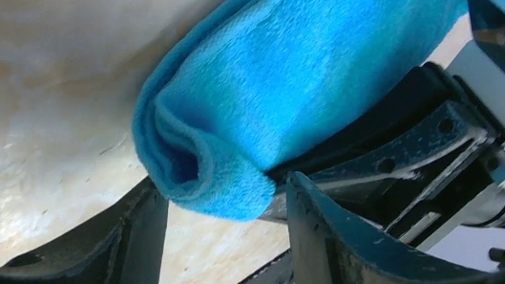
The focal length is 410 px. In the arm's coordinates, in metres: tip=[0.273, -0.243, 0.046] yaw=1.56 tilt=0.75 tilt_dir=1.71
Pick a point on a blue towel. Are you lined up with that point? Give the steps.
Blue towel: pixel (305, 47)
Spot straight below the gripper: (214, 171)
Gap right in the picture ≈ 0.063 m
Gap up in the picture ≈ 0.020 m
Picture right, in the arm's axes = (cos(yaw), sin(yaw)) = (cos(1.56), sin(1.56)) = (0.011, 1.000)
Picture up, in the arm's axes = (-sin(yaw), cos(yaw)) = (-1.000, 0.011)
Move = gap right × picture right + gap up × picture up = 0.063 × (0.011, 1.000) + 0.020 × (-1.000, 0.011) = (-0.019, 0.063) m
Target = tip + move = (0.273, -0.243) + (-0.019, 0.063) = (0.254, -0.180) m
Length of the move = √((-0.019)² + 0.063²) = 0.066 m
Lined up (within 0.02 m)? 0.066 ≥ 0.02, so no
